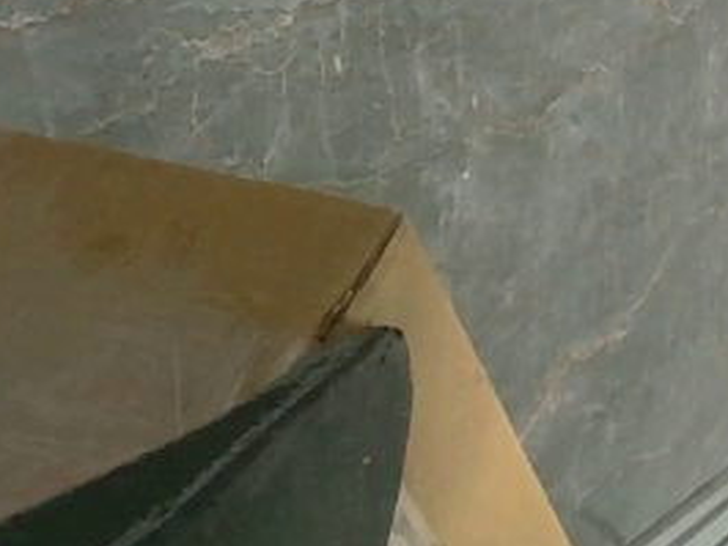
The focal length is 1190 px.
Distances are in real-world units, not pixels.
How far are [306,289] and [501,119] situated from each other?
0.269 m

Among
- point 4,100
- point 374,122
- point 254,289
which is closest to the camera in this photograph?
point 254,289

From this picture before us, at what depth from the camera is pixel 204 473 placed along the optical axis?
0.340 feet

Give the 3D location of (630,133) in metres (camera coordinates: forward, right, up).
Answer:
(0.494, 0.112, 0.059)

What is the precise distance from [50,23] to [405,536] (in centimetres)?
14.0

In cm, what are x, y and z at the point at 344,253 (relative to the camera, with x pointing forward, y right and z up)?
(14.8, -0.2, 0.2)

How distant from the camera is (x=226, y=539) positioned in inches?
3.91

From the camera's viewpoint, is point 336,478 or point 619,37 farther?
point 619,37

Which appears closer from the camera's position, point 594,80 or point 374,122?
point 374,122

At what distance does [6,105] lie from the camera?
0.252 meters

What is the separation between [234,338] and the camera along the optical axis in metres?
0.145

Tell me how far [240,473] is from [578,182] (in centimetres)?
37.6

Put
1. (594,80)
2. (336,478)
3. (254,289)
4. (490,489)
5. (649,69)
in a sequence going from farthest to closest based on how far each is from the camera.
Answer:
(649,69), (594,80), (490,489), (254,289), (336,478)

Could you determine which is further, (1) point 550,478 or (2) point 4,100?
(1) point 550,478

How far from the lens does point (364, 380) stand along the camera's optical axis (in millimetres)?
137

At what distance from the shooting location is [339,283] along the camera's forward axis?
0.476 feet

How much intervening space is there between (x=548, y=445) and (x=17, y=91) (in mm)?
299

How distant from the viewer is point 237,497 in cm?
10.1

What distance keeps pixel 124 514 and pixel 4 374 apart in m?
0.063

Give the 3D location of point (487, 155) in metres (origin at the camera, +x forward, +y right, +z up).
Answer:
(0.400, 0.042, 0.040)

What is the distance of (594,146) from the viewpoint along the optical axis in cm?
46.9

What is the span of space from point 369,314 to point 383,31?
0.205 m

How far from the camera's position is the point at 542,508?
20.1cm
